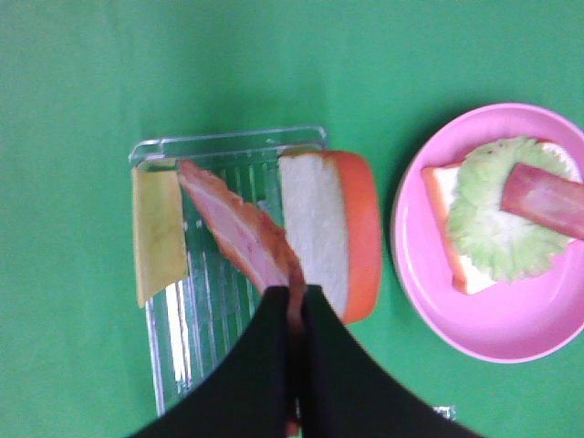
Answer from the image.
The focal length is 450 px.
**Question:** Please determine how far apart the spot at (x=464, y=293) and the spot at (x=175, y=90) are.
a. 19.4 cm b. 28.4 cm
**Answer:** b

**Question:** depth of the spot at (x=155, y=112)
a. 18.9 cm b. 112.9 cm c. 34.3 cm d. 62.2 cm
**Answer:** c

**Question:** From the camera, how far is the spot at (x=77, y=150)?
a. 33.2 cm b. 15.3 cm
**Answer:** a

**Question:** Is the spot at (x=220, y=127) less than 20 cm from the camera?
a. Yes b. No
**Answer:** b

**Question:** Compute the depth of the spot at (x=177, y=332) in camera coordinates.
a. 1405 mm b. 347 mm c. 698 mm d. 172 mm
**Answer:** b

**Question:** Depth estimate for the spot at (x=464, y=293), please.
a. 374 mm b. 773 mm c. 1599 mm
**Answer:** a

